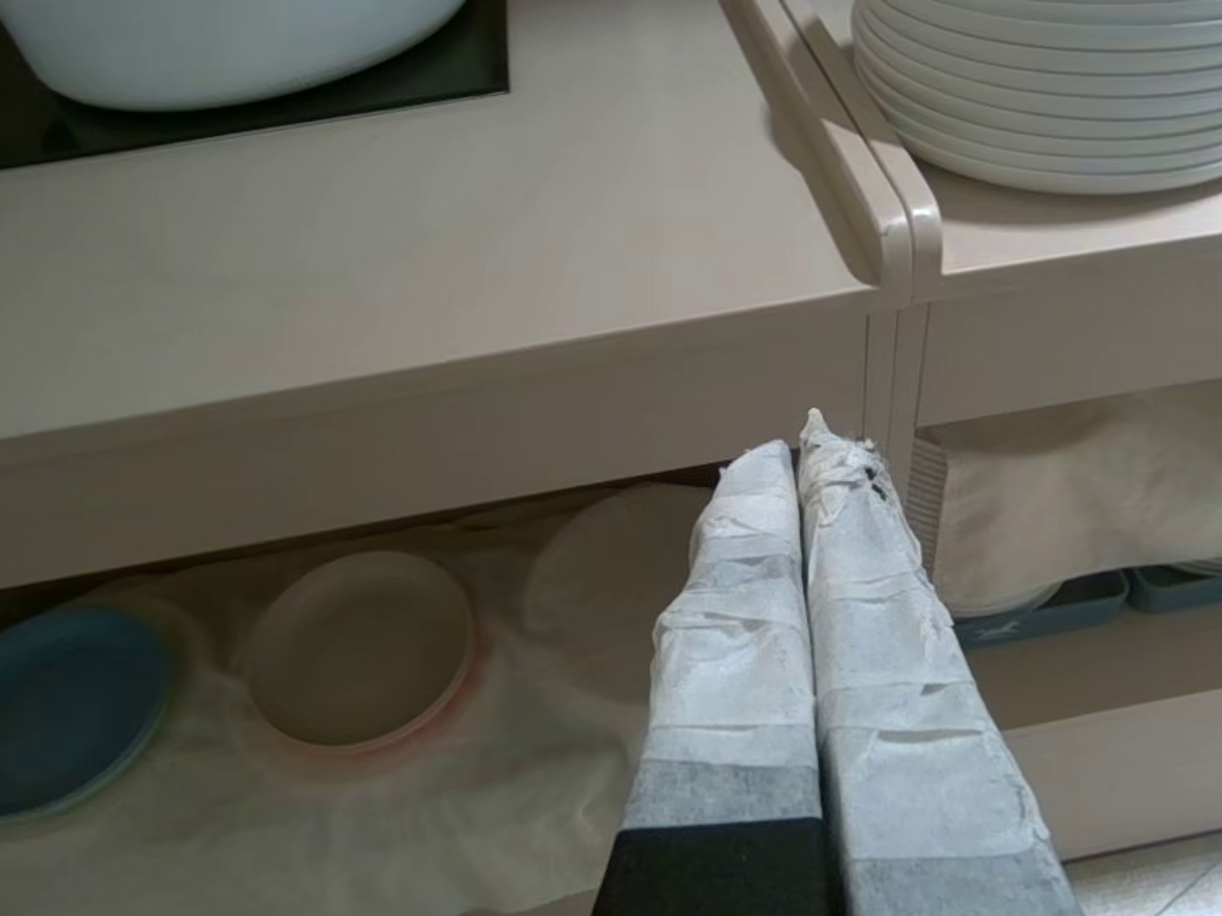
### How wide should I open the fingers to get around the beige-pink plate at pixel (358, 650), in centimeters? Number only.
19.2

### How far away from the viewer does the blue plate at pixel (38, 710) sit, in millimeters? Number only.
780

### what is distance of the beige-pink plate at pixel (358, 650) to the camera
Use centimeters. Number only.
80.1

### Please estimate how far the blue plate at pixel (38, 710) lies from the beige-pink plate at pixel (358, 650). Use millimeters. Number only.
277

